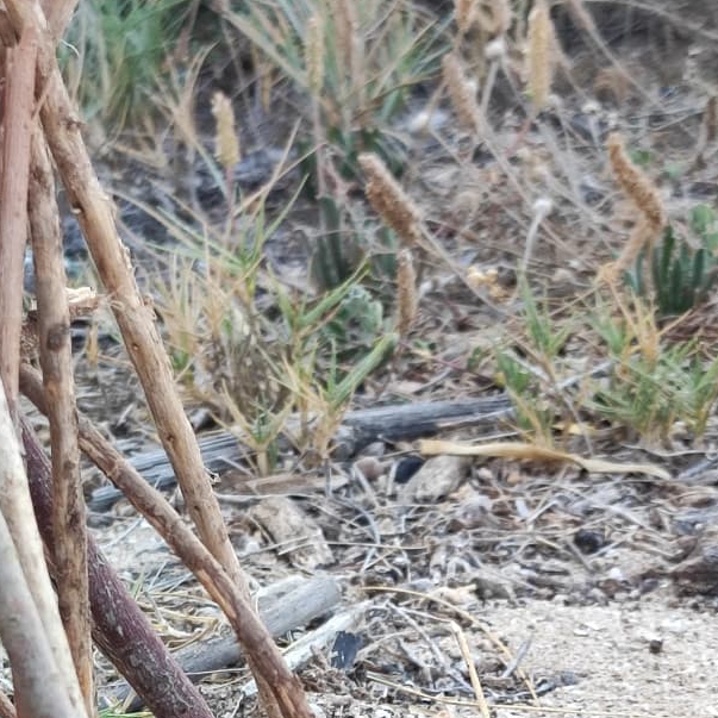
Operator: Work out how far the spot at (282, 378) is from the camera's viewpoint. (in metres) Leave out the unit.
Robot: 1.50
Operator: Camera-to-piece of bark @ (413, 418) range? (in metres) Leave out the unit.
Robot: 1.53
Operator: In this picture, how far from the camera is the spot at (268, 362)? (in metres) Leave out the unit.
Robot: 1.51
Operator: What's the depth to the spot at (653, 610)? (in metres) Leave out the unit.
Robot: 1.31
Operator: In this picture, how far from the camera is the spot at (682, 425)? (in metres) Leave out the unit.
Robot: 1.48
